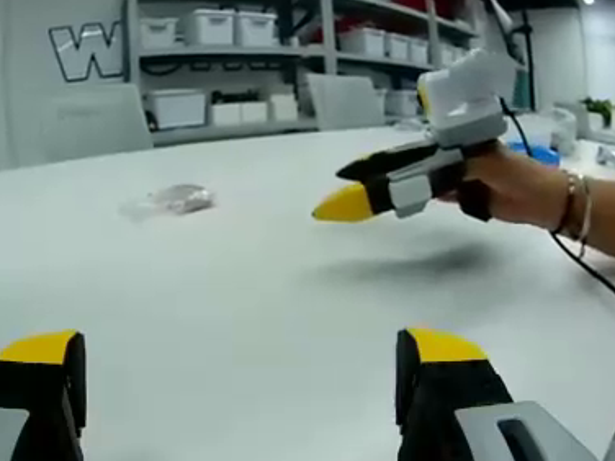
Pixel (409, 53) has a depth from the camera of 306 centimetres.
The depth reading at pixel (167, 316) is 23 centimetres.
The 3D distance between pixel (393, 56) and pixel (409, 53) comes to 27 centimetres.
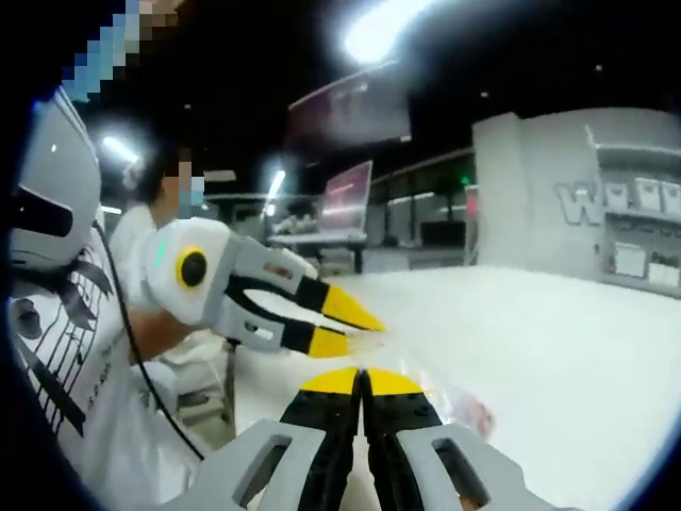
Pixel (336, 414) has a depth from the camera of 7 centimetres.
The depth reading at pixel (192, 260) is 12 centimetres.
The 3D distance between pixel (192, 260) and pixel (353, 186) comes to 71 centimetres.
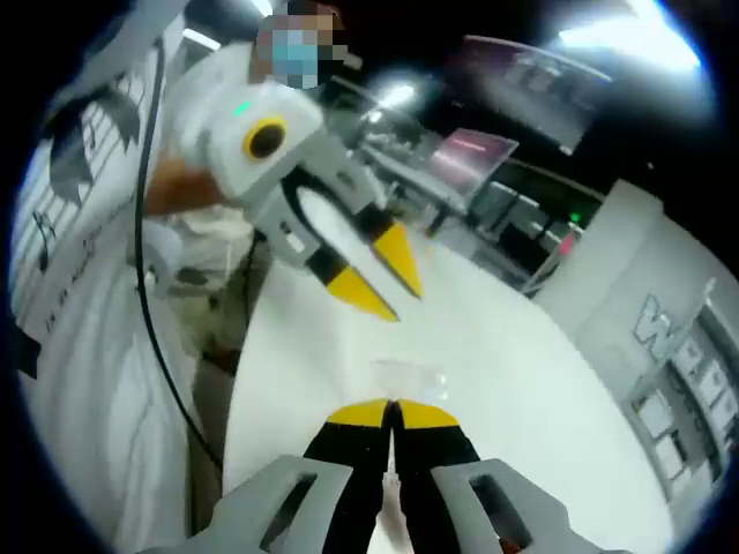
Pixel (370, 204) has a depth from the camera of 15 centimetres.
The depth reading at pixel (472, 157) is 63 centimetres.
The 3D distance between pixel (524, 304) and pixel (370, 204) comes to 89 centimetres.
